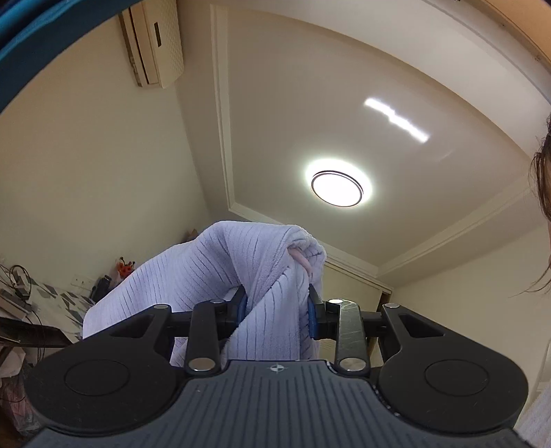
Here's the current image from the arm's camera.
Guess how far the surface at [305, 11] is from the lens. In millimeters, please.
It's 905 mm away.
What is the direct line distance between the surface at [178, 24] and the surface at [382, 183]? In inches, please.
roughly 73.5 in
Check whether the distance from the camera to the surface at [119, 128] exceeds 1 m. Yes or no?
yes
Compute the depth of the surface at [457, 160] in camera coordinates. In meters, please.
It's roughly 1.307 m from the lens.
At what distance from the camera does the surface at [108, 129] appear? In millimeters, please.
1222 mm from the camera.
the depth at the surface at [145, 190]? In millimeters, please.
That's 1878 mm.
